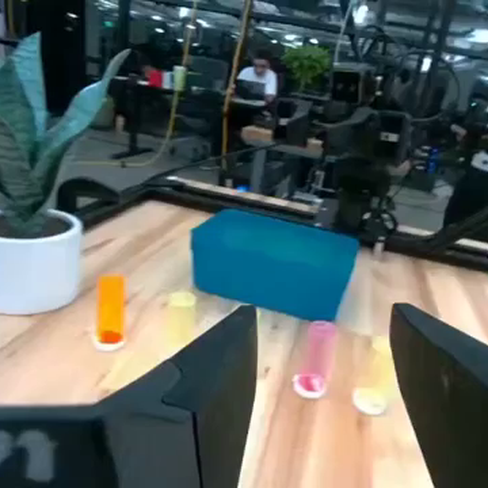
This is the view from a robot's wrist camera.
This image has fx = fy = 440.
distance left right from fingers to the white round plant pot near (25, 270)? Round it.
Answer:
25 cm to the left
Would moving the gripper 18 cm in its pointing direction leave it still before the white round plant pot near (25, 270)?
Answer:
yes
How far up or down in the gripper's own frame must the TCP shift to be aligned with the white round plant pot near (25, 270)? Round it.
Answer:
10 cm down
